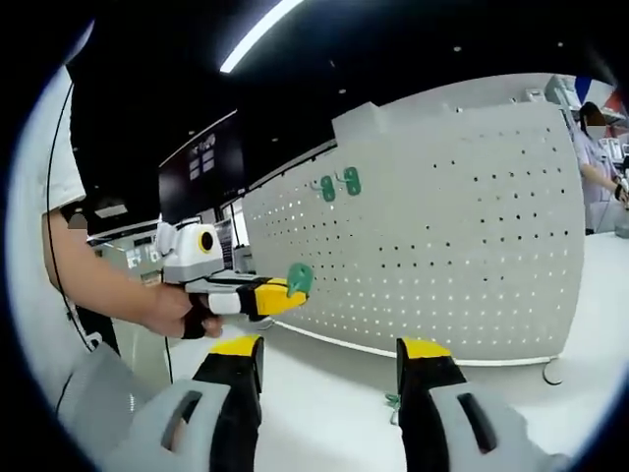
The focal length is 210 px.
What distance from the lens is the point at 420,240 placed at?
0.27 m

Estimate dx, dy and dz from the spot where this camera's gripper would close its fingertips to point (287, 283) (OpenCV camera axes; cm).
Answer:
(-4.9, -1.5, 7.1)

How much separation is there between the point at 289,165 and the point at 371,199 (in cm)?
429.3

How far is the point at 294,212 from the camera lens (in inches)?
16.41

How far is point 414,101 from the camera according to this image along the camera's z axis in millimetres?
2191

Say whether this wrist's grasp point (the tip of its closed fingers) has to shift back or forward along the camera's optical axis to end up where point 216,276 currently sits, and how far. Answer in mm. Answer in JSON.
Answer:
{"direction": "forward", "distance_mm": 104}

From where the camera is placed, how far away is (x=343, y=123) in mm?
2794

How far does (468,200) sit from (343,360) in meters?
0.35

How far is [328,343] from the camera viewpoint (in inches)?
16.82

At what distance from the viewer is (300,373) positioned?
1.100 ft

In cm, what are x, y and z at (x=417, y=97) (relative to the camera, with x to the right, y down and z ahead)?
(124.3, -197.6, 214.5)

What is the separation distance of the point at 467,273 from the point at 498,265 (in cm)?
4.7

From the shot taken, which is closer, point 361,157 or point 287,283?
point 287,283

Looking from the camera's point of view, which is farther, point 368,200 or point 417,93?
point 417,93

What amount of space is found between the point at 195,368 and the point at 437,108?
124.93 inches

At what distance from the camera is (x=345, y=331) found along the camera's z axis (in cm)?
39.5

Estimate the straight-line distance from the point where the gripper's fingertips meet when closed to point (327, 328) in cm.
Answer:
33.0

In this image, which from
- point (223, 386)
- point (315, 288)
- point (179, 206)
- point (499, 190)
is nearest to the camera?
point (223, 386)

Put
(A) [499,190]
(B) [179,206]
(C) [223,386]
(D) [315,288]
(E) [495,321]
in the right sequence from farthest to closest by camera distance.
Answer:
(B) [179,206] → (D) [315,288] → (E) [495,321] → (A) [499,190] → (C) [223,386]

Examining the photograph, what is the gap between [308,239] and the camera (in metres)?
0.41

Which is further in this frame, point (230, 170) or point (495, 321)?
point (230, 170)

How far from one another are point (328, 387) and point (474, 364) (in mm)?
245

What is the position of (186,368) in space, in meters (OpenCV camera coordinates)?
(-0.342, 0.308, 0.351)

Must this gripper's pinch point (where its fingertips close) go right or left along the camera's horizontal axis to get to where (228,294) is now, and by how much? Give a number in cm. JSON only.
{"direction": "left", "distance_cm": 10.6}

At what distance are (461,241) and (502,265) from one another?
0.07 metres

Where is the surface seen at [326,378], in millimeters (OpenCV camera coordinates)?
(1, 240, 312)

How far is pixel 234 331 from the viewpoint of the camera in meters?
0.55
